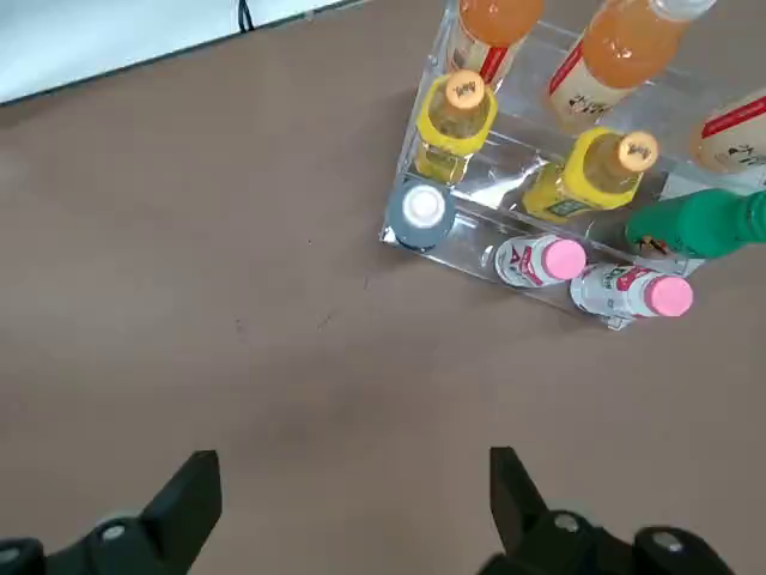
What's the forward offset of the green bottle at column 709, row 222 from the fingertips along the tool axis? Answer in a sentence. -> For the fingertips to be even with the green bottle at column 709, row 222, the arm must advance 0.266 m.
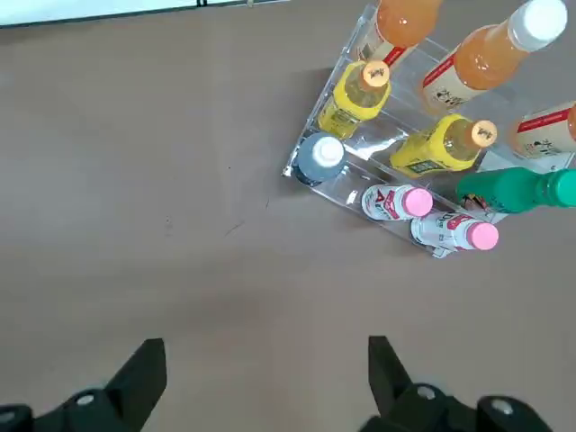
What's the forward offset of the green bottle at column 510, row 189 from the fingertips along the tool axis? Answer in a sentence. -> For the fingertips to be even with the green bottle at column 510, row 189, the arm must advance 0.318 m.
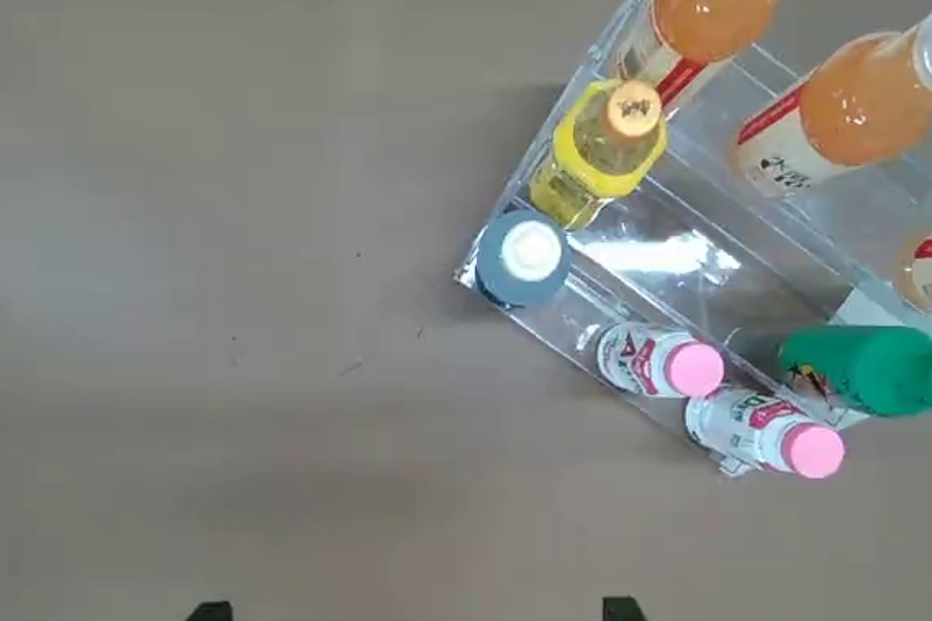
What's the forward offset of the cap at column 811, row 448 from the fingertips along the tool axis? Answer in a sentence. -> For the fingertips to be even with the cap at column 811, row 448, the arm must advance 0.302 m.
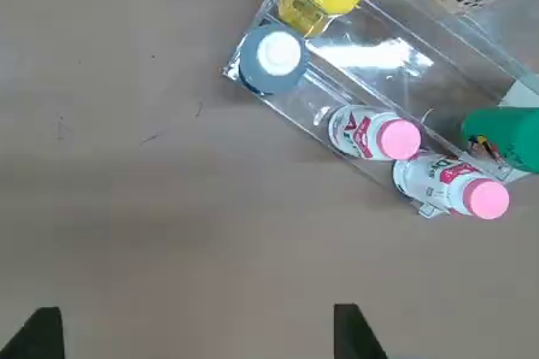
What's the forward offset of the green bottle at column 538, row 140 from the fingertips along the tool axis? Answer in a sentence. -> For the fingertips to be even with the green bottle at column 538, row 140, the arm must advance 0.276 m.
